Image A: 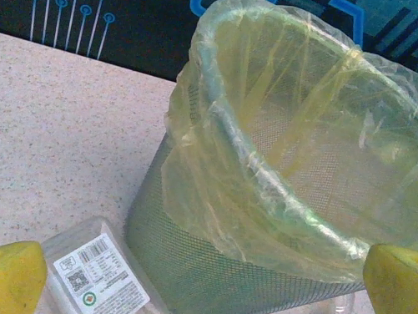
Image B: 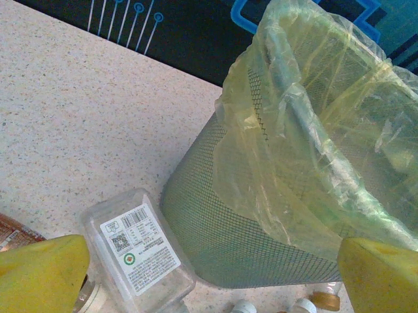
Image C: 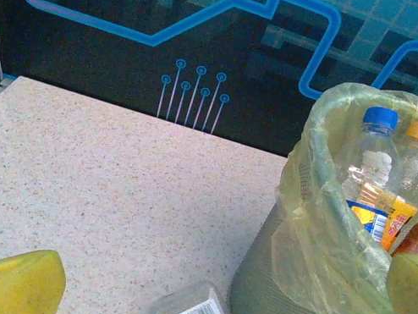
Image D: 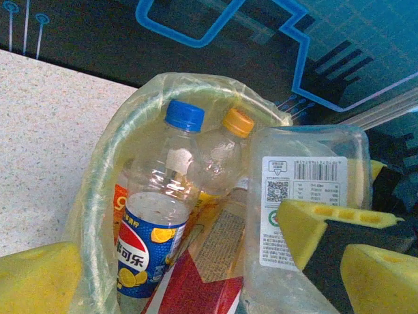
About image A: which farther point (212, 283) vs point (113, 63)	point (113, 63)
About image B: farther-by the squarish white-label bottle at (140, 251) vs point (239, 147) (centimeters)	11
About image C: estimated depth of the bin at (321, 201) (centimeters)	20
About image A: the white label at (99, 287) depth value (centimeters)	32
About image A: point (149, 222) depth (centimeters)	32
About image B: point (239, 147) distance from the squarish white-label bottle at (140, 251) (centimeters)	19
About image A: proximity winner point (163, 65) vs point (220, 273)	point (220, 273)
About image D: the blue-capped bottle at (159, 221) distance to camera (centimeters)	22
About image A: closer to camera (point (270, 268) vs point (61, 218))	point (270, 268)
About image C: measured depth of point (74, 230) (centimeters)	44
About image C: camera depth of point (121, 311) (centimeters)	39
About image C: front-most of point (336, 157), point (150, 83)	point (336, 157)
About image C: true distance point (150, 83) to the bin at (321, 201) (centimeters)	46
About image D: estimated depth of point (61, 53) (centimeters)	44
